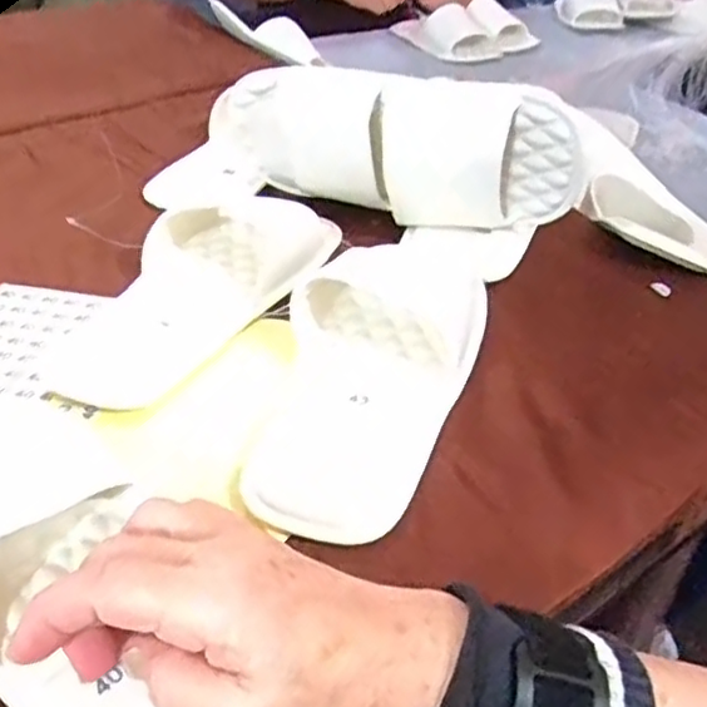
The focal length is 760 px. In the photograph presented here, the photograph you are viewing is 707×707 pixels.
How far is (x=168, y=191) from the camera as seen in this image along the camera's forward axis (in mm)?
583

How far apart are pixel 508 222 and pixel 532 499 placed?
0.234m

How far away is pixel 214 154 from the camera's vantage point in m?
0.600

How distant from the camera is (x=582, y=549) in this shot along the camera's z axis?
1.137 feet

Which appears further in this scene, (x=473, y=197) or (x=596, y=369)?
(x=473, y=197)

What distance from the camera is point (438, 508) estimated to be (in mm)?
351

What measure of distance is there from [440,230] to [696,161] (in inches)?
22.23

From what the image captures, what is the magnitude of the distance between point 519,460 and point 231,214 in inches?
11.01

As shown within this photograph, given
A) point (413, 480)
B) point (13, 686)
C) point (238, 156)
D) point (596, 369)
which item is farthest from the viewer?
point (238, 156)

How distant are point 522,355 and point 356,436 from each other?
0.120 metres

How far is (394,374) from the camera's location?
0.412m

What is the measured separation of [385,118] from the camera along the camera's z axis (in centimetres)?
50.0

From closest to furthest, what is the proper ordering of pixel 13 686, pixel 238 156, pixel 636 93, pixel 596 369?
pixel 13 686
pixel 596 369
pixel 238 156
pixel 636 93

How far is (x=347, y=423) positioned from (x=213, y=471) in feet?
0.232

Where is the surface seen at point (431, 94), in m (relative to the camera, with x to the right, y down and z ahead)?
(0.052, -0.170, 0.499)

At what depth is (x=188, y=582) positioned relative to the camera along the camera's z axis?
0.242m

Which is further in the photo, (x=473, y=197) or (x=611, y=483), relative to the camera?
(x=473, y=197)

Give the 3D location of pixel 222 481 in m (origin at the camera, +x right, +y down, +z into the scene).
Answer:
(-0.061, 0.059, 0.350)

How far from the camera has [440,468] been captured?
36.4cm

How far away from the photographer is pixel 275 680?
0.770 feet

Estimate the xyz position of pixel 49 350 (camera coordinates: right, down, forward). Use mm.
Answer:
(-176, -2, 439)

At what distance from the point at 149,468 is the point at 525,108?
0.308 meters
